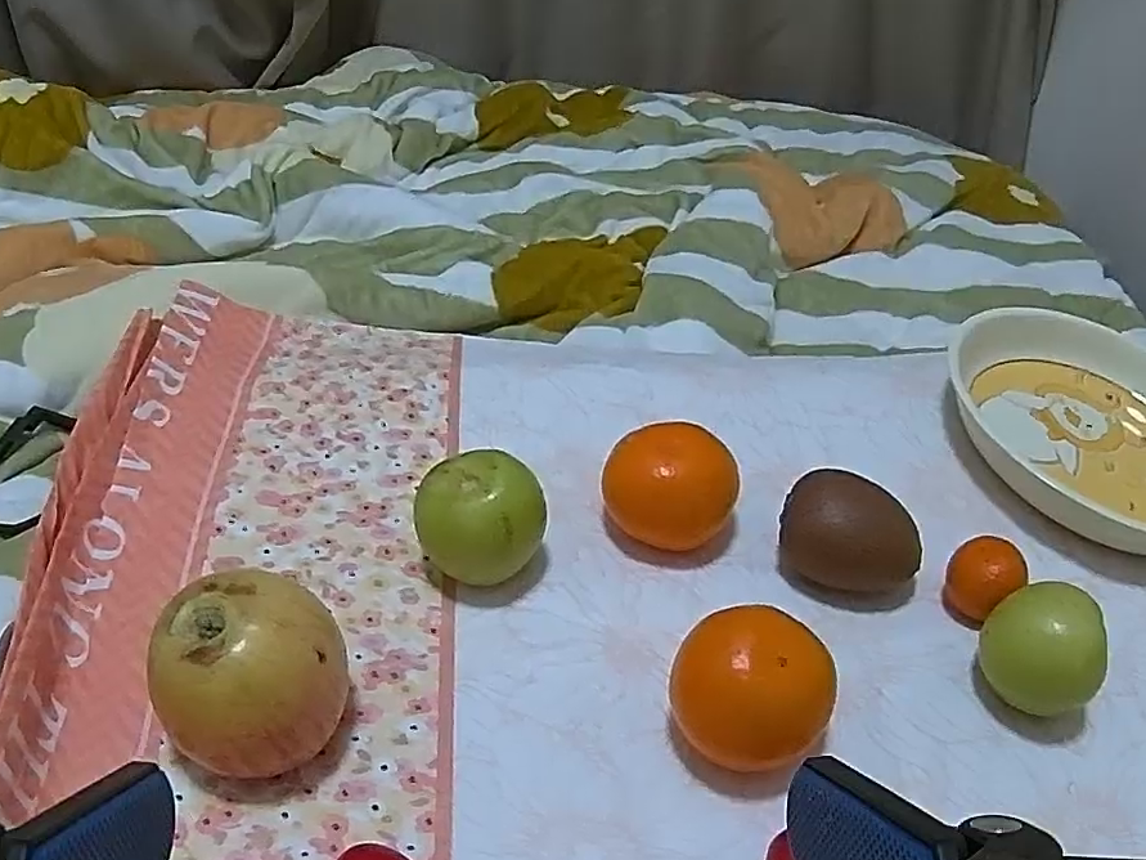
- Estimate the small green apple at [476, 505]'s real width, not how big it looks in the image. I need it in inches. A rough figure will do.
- 2 inches
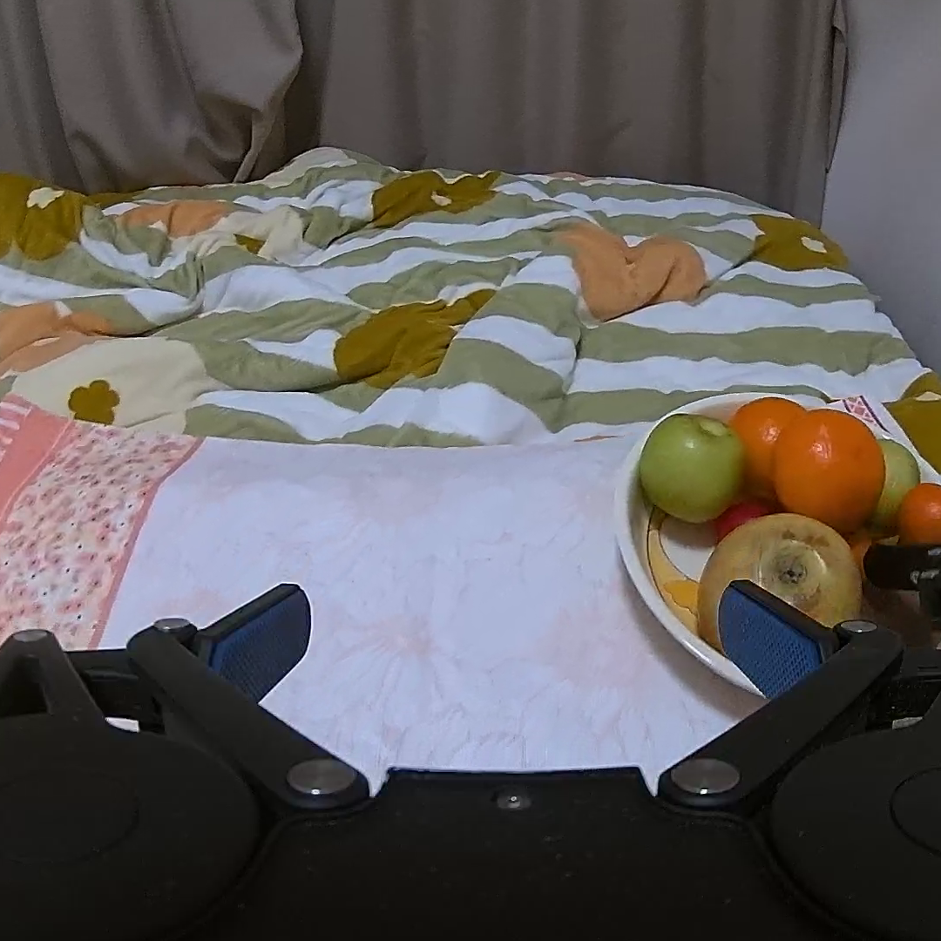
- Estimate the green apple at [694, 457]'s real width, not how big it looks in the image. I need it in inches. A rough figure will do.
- 2 inches
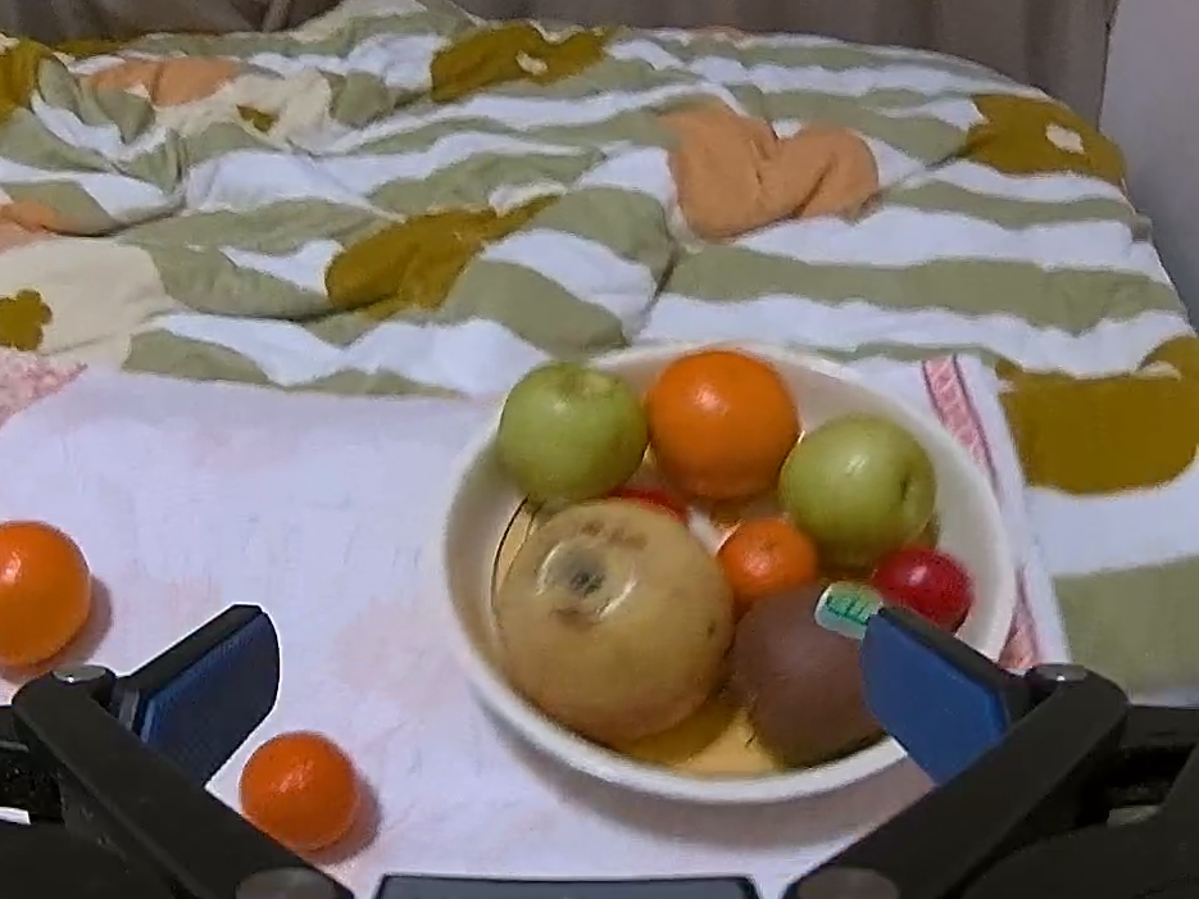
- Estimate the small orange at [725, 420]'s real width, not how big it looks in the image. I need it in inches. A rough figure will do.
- 2 inches
